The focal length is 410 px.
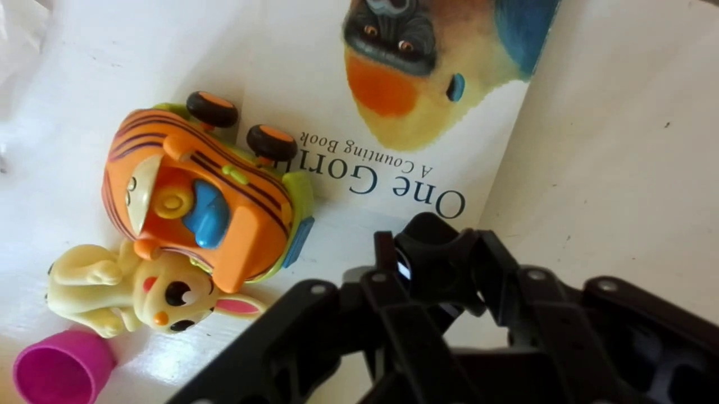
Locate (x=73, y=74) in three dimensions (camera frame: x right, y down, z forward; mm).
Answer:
(-180, -82, 256)

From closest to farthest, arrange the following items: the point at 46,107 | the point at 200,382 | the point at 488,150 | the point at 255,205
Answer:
the point at 200,382 < the point at 255,205 < the point at 488,150 < the point at 46,107

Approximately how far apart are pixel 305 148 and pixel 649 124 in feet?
0.660

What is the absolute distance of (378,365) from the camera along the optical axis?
11.0 cm

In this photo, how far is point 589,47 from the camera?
0.758 feet

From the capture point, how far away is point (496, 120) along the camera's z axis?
0.768 ft

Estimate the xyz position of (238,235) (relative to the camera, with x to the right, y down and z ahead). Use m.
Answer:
(-0.060, 0.015, 0.199)

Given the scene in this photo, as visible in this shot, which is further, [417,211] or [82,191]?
[82,191]

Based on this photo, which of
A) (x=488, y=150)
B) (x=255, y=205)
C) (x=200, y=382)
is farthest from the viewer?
(x=488, y=150)

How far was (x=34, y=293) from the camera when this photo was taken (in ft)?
0.991

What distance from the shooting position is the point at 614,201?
0.254 metres

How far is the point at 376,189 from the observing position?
25.0 cm

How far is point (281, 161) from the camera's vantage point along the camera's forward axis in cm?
22.8

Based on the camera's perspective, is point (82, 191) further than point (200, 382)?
Yes

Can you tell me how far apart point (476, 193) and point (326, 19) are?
13.1 centimetres

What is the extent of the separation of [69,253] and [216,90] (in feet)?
0.435

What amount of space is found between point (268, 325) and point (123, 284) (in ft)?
0.626

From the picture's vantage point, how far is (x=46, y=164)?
0.274m

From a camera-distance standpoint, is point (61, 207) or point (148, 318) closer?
point (148, 318)

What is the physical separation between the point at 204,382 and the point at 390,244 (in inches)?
3.25

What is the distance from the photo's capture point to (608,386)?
0.243ft

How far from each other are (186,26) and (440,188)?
179 mm

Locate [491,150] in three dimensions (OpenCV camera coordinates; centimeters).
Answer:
(7.5, -3.2, 23.9)
